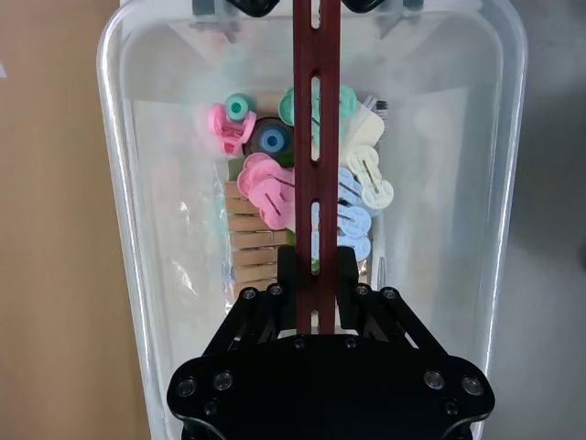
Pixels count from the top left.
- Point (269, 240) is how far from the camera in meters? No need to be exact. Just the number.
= 0.32
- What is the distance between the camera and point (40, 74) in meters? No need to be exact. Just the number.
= 0.35
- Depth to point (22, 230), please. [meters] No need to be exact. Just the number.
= 0.40
